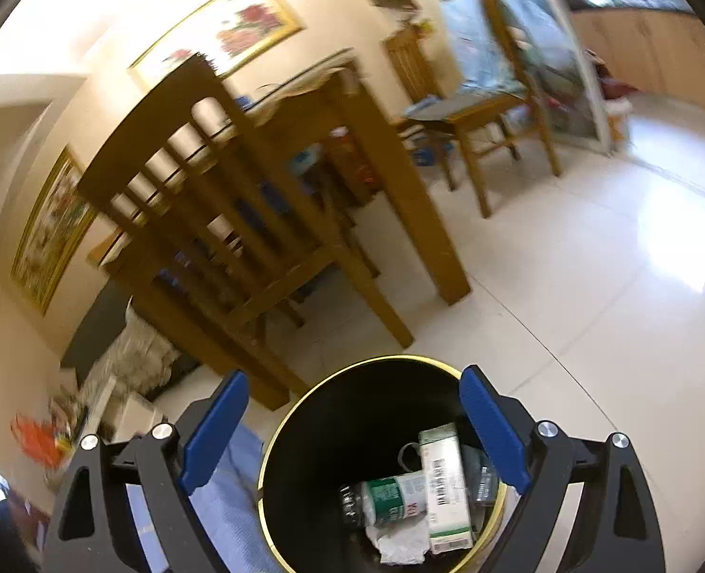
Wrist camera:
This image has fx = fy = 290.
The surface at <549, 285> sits 0.699 meters from the camera.
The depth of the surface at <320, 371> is 0.981 meters.
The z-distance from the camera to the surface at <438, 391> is 0.280 meters.
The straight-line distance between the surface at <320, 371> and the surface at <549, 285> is 0.791 meters.
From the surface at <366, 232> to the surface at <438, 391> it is 1.326 meters.
